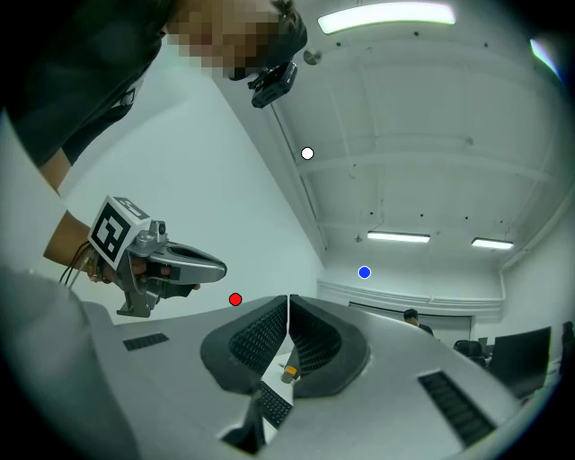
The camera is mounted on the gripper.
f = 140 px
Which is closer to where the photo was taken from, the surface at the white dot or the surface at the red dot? surface at the red dot
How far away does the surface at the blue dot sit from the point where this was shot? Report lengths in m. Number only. 3.34
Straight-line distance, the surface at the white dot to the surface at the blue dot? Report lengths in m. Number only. 3.27
